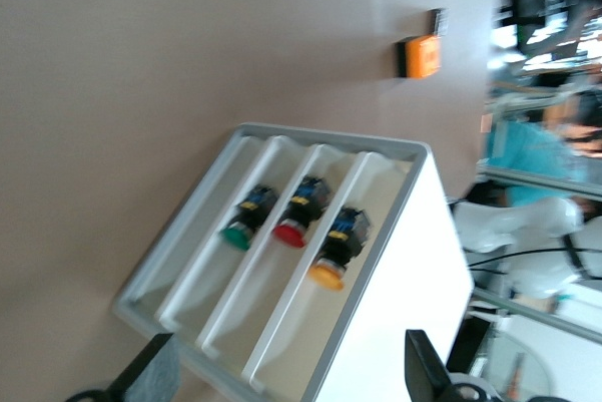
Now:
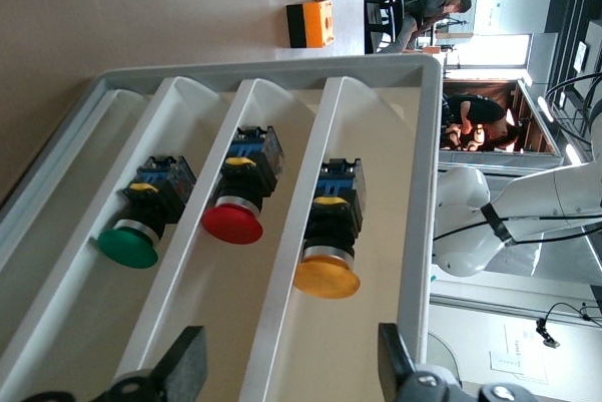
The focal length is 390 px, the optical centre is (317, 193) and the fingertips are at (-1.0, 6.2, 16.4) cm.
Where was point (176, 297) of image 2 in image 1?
[252, 272]
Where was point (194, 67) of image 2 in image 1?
[289, 130]
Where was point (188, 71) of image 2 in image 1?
[286, 132]
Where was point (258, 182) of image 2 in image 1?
[308, 213]
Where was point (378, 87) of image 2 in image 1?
[394, 159]
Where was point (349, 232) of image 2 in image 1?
[346, 253]
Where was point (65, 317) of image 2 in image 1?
[202, 271]
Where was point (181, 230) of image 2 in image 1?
[260, 235]
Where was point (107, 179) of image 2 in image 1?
[230, 197]
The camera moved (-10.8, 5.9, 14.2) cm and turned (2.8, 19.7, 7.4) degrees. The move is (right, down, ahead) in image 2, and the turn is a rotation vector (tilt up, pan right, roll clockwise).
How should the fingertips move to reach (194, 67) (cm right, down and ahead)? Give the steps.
Same point in image 1: (289, 130)
Lens distortion: small
Without the rotation = (289, 130) rotated by (-2.8, -19.7, -7.4) degrees = (138, 158)
Parallax in y = 158 - 67 = 91 px
Pixels from centre = 158 - 193 = -35 px
Depth = (focal length · move down - pixels from centre · move ahead) / parallax = (390 · 5.9 - (-35) · 14.2) / 91 = (2301 - (-497)) / 91 = 2798 / 91 = 30.7 cm
Right of the camera = (x - centre x) · depth / focal length = (194 - 317) · 30.7 / 390 = -9.7 cm
Down from the camera = (y - centre y) · depth / focal length = (67 - 193) · 30.7 / 390 = -9.9 cm
Offset = (right, down, depth) - fingertips = (-9.7, -9.9, 30.7) - (-1.0, 6.2, 16.4) = (-8.7, -16.1, 14.3) cm
Between the fingers? no
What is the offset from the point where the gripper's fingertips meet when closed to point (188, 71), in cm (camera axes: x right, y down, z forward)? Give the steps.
Same point in image 1: (286, 132)
Lens distortion: small
Without the rotation = (286, 132) rotated by (-2.8, -19.7, -7.4) degrees = (135, 161)
Parallax in y = 161 - 71 = 90 px
Pixels from centre = 161 - 193 = -32 px
Depth = (focal length · move down - pixels from centre · move ahead) / parallax = (390 · 5.9 - (-32) · 14.2) / 90 = (2301 - (-454.4)) / 90 = 2755.4 / 90 = 30.6 cm
Right of the camera = (x - centre x) · depth / focal length = (188 - 317) · 30.6 / 390 = -10.1 cm
Down from the camera = (y - centre y) · depth / focal length = (71 - 193) · 30.6 / 390 = -9.6 cm
Offset = (right, down, depth) - fingertips = (-10.1, -9.6, 30.6) - (-1.0, 6.2, 16.4) = (-9.1, -15.8, 14.2) cm
Between the fingers? no
